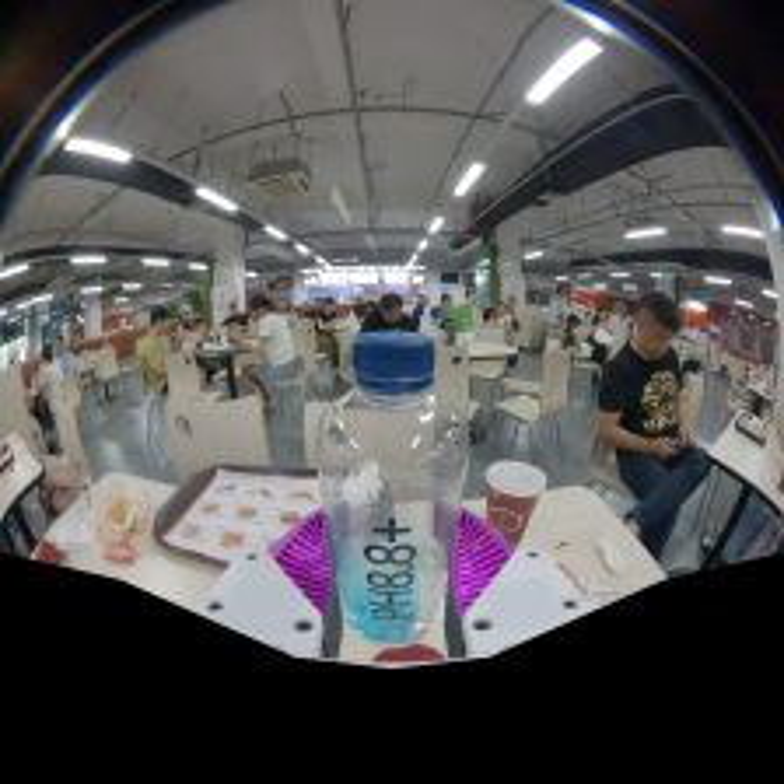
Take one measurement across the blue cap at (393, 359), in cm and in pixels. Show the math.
Actual span ≈ 1.8 cm
Endpoints: (393, 334), (393, 393)
Span in the image = 393 − 334 = 59 px
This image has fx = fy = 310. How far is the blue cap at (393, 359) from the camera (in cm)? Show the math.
Depth = focal length × actual span / span in the image = 310 × 1.8 / 59 = 9.5 cm
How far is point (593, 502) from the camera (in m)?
0.481
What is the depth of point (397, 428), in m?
0.091
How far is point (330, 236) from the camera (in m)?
6.885
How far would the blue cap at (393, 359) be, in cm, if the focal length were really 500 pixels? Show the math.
Depth = focal length × actual span / span in the image = 500 × 1.8 / 59 = 15.3 cm
